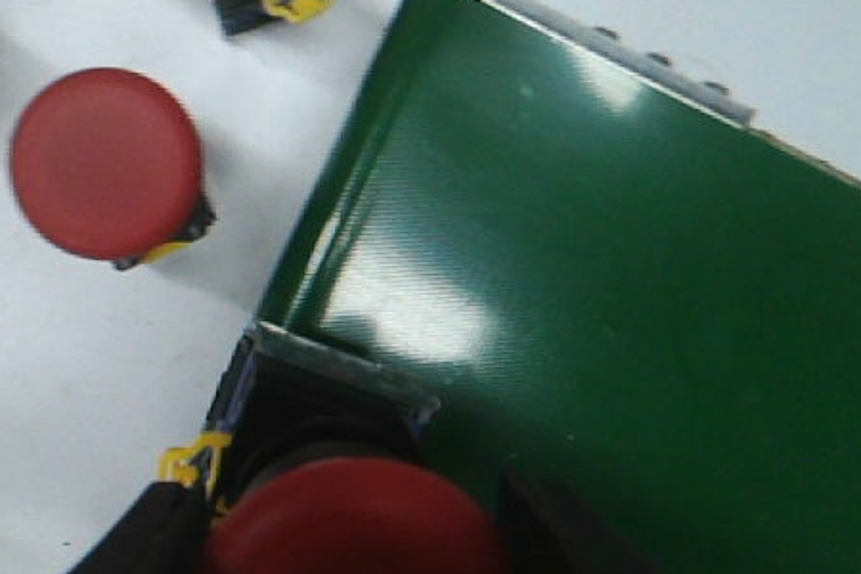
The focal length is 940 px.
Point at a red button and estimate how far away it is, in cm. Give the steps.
Pixel: (106, 150)
Edge pixels: (10, 164), (201, 164)
Size in the image = 201 − 10 = 191 px
Real size ≈ 3.8 cm
Depth = focal length × real size / size in the image = 940 × 3.8 / 191 = 18.7 cm
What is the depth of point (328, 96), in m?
0.27
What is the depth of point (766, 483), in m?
0.21
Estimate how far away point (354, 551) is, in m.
0.10
